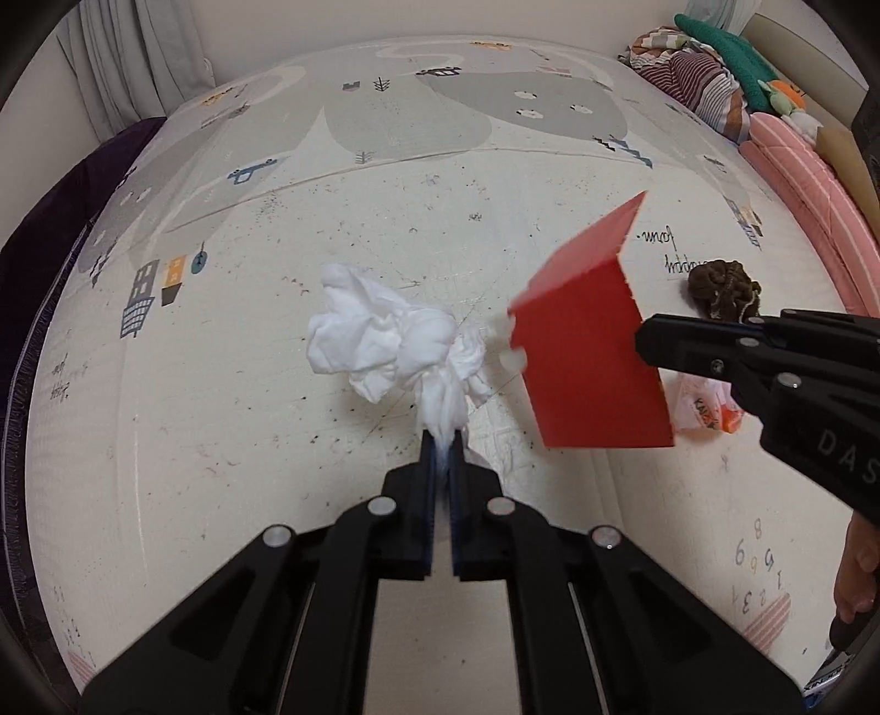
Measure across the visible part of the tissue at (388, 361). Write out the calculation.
True size: about 4.8 cm
Edges: (364, 399), (426, 304)
Size in the image = sqrt((426 - 364)^2 + (399 - 304)^2) = 113 px
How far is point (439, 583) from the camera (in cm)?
18.3
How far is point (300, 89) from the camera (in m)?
0.49
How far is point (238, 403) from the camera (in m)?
0.23
